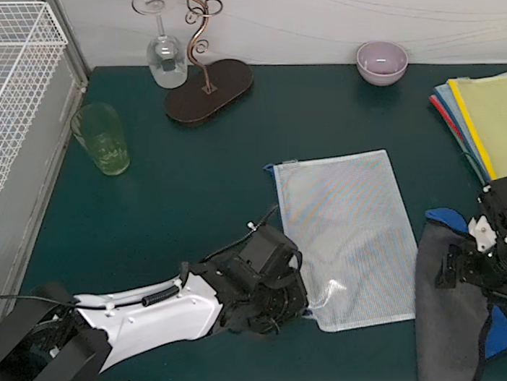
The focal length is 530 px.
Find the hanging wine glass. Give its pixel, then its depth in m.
(165, 65), 0.981 m
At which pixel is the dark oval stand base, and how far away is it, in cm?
(211, 91), 118.5 cm
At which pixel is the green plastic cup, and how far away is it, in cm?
(105, 145), 101.3 cm
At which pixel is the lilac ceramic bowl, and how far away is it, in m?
(379, 64), 1.214 m
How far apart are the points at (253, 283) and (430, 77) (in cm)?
68.6
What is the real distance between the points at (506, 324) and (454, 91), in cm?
50.7
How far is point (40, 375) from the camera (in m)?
0.43
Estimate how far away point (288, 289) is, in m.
0.79
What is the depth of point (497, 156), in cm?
106.1
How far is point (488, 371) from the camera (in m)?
0.81
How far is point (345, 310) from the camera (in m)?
0.88
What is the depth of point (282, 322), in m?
0.78
